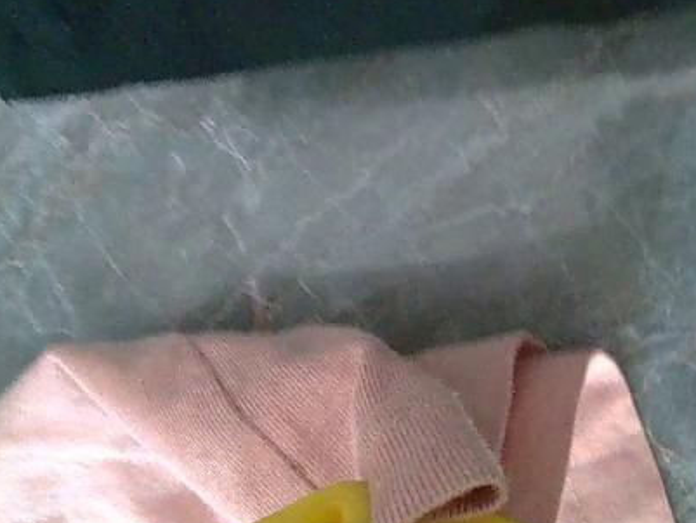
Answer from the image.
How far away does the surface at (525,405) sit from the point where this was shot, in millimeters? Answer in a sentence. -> The z-distance from the camera to the surface at (525,405) is 142 mm.
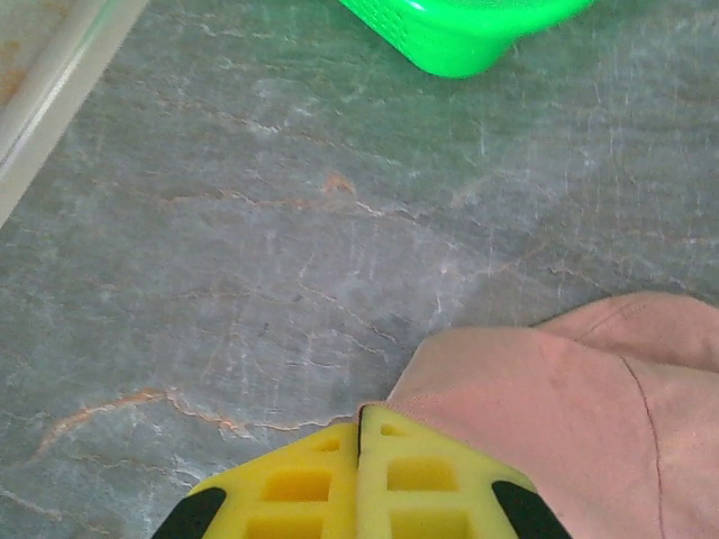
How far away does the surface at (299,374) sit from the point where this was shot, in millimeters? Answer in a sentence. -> The z-distance from the camera to the surface at (299,374) is 244 mm.
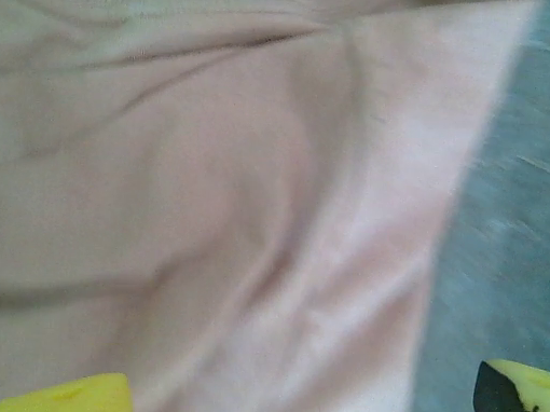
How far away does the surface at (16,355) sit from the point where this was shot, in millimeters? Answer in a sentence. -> The z-distance from the camera to the surface at (16,355) is 150 mm.
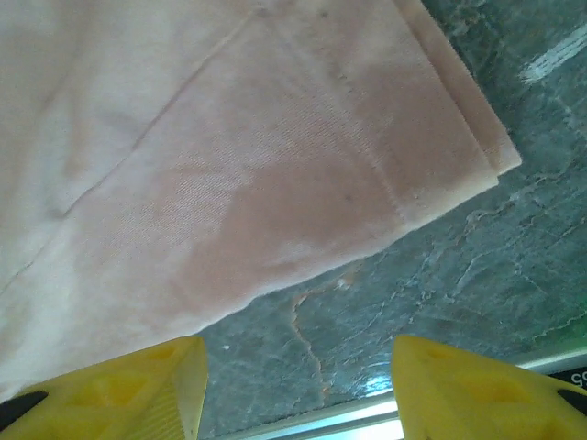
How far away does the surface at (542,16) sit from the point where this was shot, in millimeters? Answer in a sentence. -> The z-distance from the camera to the surface at (542,16) is 81 mm.
